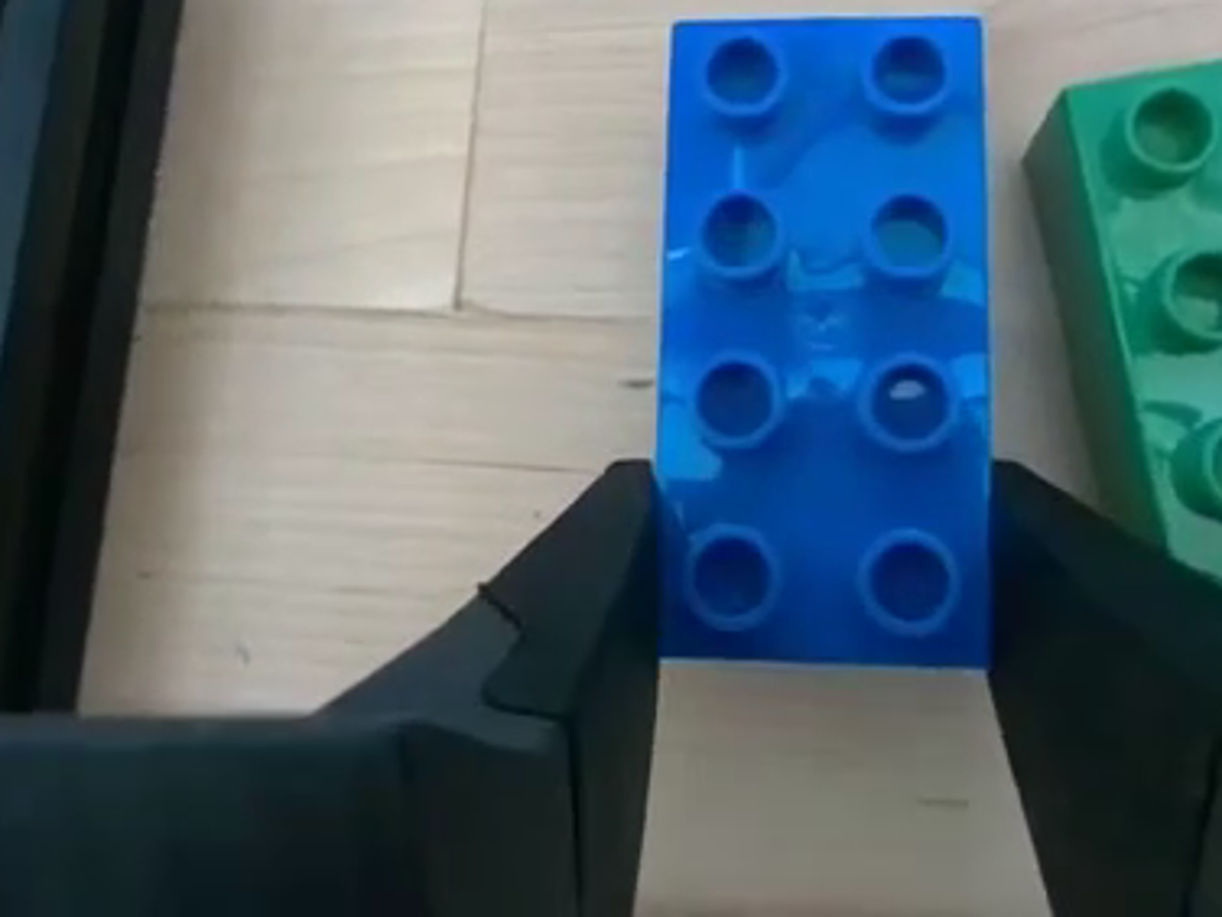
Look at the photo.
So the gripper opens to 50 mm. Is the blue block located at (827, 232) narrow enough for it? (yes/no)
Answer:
yes
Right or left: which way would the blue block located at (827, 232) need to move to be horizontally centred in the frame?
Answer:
left
